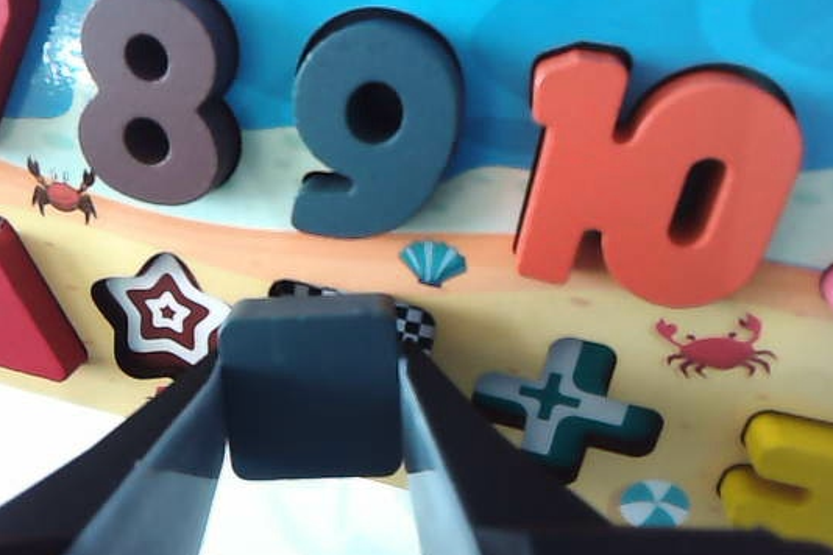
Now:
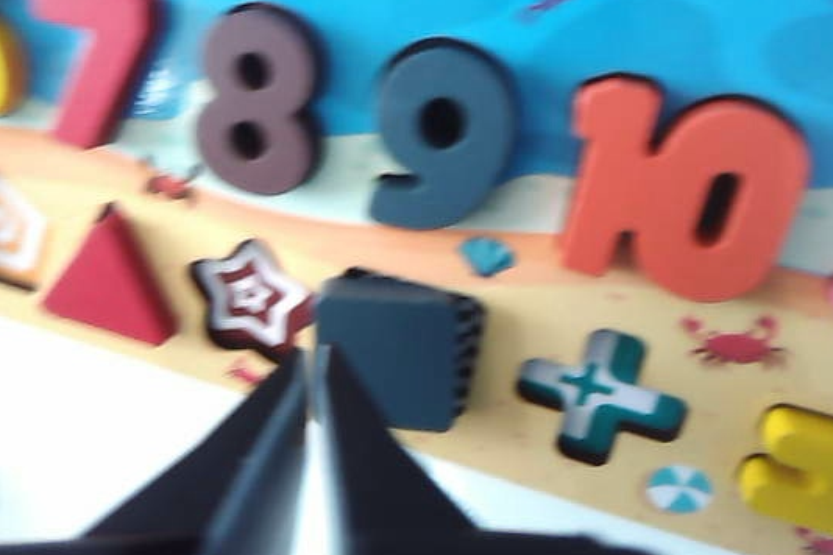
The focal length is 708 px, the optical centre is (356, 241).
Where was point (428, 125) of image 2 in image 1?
[358, 115]
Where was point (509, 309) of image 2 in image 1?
[460, 319]
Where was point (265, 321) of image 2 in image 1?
[188, 343]
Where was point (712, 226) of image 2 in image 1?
[689, 222]
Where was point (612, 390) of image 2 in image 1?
[578, 402]
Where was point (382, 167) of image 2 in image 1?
[309, 165]
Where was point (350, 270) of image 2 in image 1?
[275, 285]
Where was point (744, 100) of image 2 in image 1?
[727, 72]
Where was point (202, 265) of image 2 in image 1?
[109, 284]
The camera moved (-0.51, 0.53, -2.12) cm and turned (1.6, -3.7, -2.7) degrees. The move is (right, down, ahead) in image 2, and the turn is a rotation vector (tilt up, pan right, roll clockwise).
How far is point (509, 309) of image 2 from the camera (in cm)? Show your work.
In image 1: (460, 319)
Lens distortion: small
Without the rotation = (460, 319) rotated by (-1.6, 3.7, 2.7) degrees = (503, 346)
Disparity in y = 346 - 309 = 37 px
Pixels from centre = 346 - 241 = 105 px
Depth = (focal length * move down - pixels from centre * move ahead) / disparity = (708 * 0.53 - 105 * (-2.12)) / 37 = (375.24 - (-222.6)) / 37 = 597.84 / 37 = 16.2 cm
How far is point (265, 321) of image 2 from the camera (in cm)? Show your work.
In image 1: (188, 343)
Lens distortion: small
Without the rotation = (188, 343) rotated by (-1.6, 3.7, 2.7) degrees = (230, 355)
Disparity in x = 230 - 265 = -35 px
Pixels from centre = 230 - 356 = -126 px
Depth = (focal length * move right - pixels from centre * move ahead) / disparity = (708 * (-0.51) - (-126) * (-2.12)) / (-35) = (-361.08 - 267.12) / (-35) = -628.2 / (-35) = 17.9 cm
